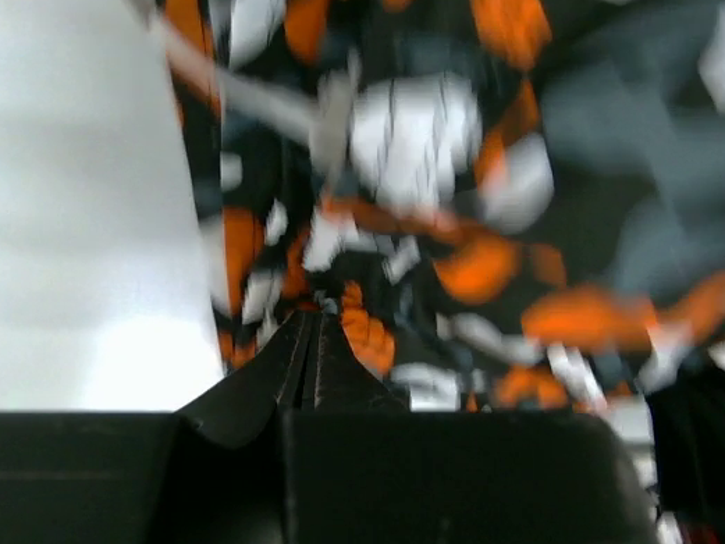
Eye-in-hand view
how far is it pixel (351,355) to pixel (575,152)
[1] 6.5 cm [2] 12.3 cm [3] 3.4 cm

1

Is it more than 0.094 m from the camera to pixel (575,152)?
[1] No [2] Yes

2

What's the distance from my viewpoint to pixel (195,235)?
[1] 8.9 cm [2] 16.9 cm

2

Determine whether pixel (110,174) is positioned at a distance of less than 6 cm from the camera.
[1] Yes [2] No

2

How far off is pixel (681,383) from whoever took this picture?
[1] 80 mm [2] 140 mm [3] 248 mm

3

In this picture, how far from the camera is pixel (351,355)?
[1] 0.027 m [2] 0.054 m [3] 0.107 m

3

